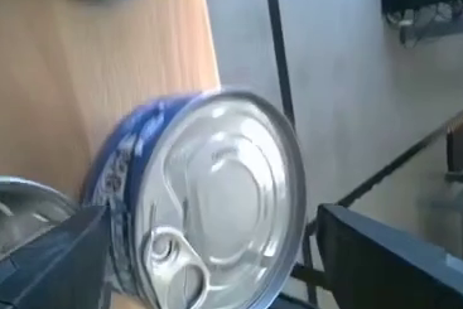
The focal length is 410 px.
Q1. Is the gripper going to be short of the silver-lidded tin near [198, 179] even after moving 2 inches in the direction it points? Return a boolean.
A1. false

